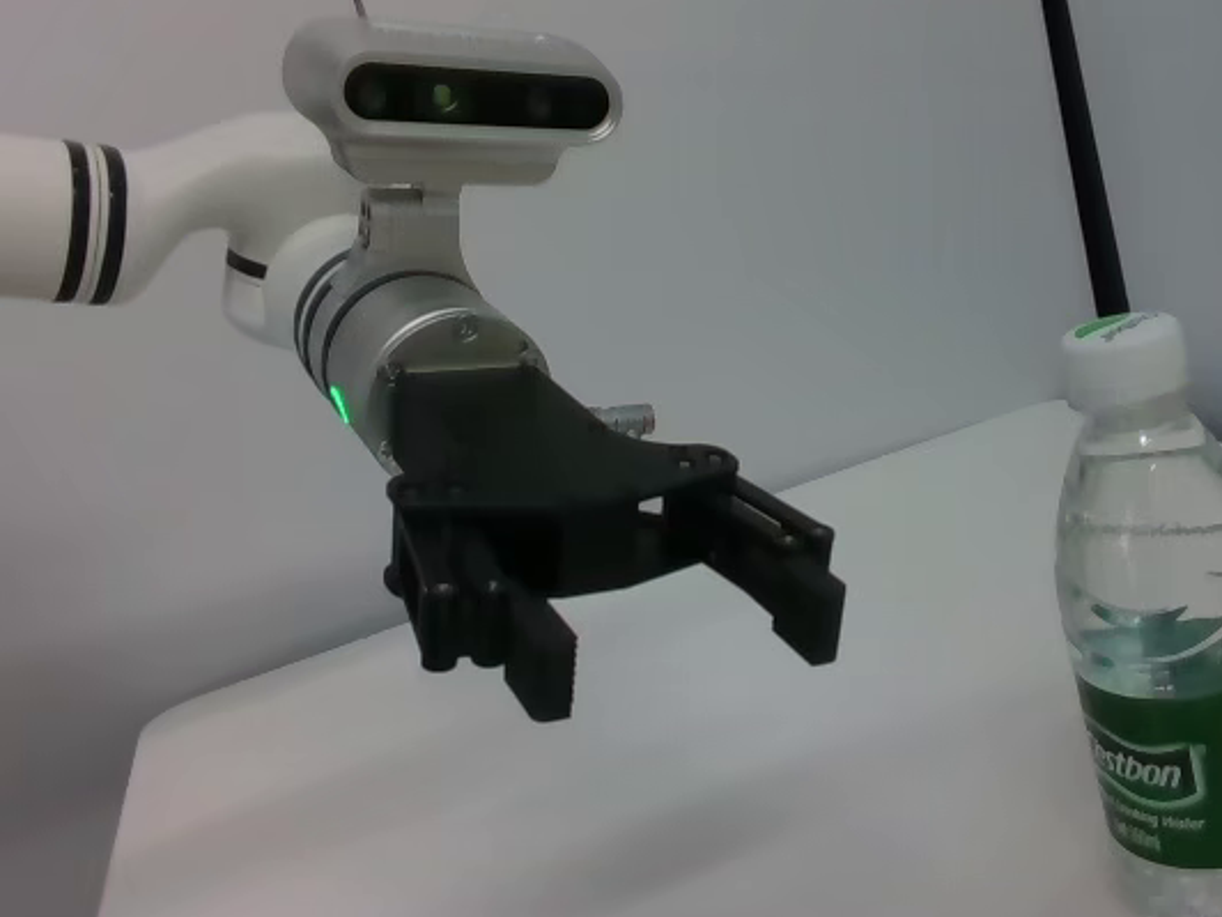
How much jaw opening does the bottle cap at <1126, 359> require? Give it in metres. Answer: 0.030
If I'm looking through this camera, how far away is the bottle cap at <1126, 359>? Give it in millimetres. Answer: 361
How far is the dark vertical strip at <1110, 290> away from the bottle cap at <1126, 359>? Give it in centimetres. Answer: 57.4
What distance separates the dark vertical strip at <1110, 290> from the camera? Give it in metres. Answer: 0.916
